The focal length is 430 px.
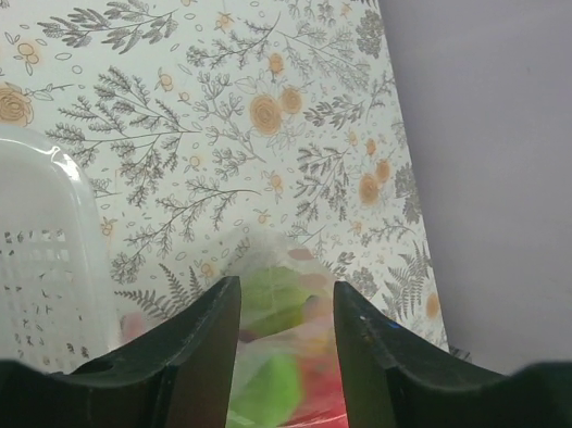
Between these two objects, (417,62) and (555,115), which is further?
(417,62)

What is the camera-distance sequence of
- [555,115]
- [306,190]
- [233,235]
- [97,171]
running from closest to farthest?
[97,171], [233,235], [306,190], [555,115]

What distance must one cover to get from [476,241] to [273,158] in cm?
36.9

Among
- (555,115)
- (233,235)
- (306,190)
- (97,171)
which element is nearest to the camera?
(97,171)

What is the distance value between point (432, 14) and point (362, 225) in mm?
295

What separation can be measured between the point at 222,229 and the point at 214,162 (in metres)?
0.06

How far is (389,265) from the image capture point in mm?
571

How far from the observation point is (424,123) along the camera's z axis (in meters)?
0.62

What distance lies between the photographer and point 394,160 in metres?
0.58

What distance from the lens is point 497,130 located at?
56.0 cm

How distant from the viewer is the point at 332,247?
49.3 cm

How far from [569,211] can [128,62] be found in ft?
1.75

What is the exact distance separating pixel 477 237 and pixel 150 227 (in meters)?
0.49

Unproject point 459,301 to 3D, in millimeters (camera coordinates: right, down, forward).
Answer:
(283, 143, 684)

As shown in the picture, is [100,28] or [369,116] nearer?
[100,28]

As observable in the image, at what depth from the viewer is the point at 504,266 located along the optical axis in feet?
2.02

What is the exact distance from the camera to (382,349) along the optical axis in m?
0.08

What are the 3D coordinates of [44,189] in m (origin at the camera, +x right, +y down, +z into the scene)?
(-0.117, -0.012, 0.206)

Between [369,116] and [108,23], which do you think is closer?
[108,23]

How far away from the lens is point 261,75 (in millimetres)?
425

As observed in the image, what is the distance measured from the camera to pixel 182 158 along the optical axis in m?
0.36

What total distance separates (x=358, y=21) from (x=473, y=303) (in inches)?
17.91

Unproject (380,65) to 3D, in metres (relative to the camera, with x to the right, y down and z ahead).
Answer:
(0.123, -0.193, 0.563)
